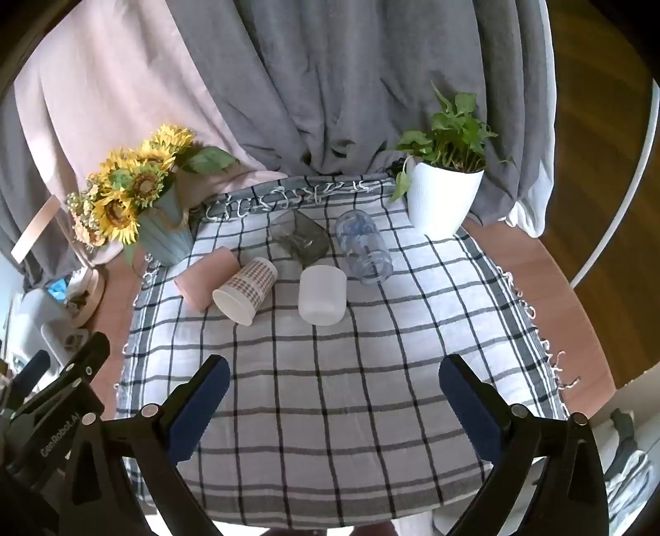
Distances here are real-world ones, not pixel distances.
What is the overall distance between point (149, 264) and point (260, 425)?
0.451m

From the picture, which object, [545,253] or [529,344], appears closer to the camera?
[529,344]

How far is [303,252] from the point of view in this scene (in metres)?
0.411

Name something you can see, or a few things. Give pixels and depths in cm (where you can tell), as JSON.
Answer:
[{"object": "white plant pot", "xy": [446, 194], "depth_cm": 36.4}, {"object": "frosted white cup", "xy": [323, 295], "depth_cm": 33.0}, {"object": "clear blue-printed glass", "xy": [365, 248]}, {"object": "sunflower vase", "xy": [136, 198], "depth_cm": 28.2}, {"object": "dark glass", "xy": [303, 239]}, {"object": "patterned paper cup", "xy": [246, 291], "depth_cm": 34.1}]

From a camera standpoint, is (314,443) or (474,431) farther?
(314,443)

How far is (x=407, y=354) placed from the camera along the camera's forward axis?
1.066 feet

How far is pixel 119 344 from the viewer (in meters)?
0.360

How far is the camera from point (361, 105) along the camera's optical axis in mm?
363

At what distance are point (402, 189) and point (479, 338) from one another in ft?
0.844

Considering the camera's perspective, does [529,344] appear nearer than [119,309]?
Yes

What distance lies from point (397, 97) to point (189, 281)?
0.521 meters

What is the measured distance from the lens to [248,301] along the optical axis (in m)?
0.339

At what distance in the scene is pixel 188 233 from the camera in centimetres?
47.6

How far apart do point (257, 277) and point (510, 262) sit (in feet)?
1.521

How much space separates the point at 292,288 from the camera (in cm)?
40.8

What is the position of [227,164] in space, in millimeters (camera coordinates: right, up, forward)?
(-205, 231, 426)

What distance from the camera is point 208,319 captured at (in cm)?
38.0

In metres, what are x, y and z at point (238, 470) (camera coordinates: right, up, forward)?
(-0.120, -0.236, 0.239)
